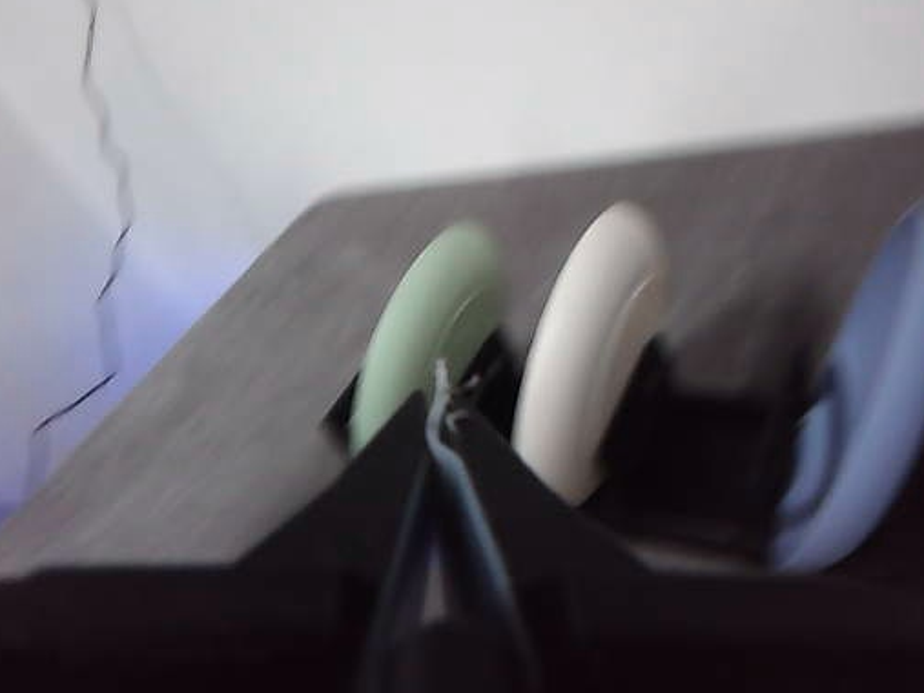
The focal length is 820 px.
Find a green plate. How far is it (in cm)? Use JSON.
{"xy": [427, 314], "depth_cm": 52.6}
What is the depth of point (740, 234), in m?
0.702
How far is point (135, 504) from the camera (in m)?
0.803
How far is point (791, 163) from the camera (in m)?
0.747
